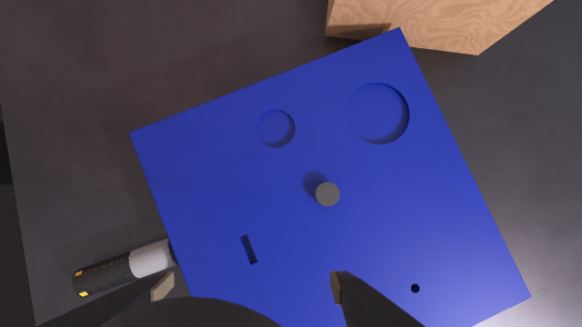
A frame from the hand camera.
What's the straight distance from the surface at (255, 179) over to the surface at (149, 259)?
9.6 centimeters
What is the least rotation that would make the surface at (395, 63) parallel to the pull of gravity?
90 deg
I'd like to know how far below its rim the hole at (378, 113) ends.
0.4 centimeters
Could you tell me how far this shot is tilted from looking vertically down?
7 deg
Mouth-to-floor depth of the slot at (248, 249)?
0.7 centimeters
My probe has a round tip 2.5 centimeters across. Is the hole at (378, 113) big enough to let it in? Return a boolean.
true
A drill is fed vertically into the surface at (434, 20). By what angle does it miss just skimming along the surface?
0 deg
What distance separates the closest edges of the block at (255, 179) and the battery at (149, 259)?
0.7 centimeters
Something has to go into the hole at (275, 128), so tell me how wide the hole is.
2.8 centimeters
